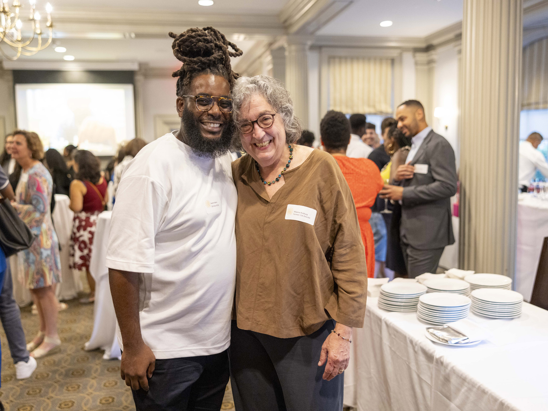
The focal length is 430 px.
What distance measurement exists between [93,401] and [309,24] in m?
5.33

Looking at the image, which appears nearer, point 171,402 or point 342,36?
point 171,402

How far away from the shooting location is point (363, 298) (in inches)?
50.3

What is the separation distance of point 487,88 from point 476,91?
0.20 ft

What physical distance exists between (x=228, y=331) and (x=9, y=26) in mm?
3516

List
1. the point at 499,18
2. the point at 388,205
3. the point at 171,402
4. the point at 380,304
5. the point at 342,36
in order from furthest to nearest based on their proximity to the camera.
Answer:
the point at 342,36
the point at 388,205
the point at 499,18
the point at 380,304
the point at 171,402

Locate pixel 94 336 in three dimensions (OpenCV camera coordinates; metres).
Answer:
(-1.35, 0.98, 3.18)

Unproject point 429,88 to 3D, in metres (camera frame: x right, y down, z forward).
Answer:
(2.93, -2.20, 8.12)

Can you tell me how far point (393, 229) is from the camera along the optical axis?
3.04 metres

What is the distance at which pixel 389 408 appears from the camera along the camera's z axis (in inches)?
66.2

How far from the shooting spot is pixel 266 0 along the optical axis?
5749 millimetres

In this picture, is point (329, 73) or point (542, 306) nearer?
point (542, 306)

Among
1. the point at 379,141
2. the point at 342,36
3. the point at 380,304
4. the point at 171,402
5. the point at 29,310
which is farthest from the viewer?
the point at 342,36

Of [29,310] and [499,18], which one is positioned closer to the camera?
[499,18]

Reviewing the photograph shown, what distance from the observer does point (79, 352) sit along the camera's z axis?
317cm

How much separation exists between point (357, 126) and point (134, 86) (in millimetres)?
7071

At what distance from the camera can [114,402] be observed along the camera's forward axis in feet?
8.15

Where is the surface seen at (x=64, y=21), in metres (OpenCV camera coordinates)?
(-2.94, -2.58, 5.92)

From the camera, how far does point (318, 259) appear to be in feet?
4.14

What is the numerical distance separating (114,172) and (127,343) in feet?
11.4

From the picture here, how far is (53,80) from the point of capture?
9.42 metres

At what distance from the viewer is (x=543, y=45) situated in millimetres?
6586

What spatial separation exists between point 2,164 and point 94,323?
2720mm
